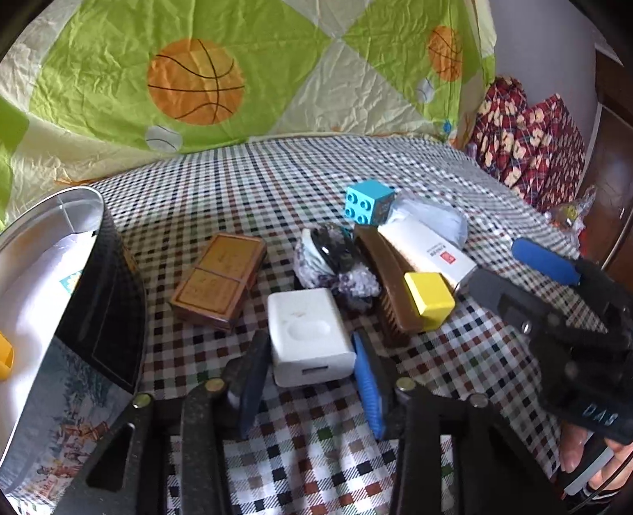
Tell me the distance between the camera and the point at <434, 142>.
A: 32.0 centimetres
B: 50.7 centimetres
B

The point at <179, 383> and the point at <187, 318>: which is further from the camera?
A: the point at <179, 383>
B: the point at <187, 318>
B

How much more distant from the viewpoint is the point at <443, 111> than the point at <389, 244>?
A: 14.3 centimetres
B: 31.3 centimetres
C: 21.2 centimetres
B

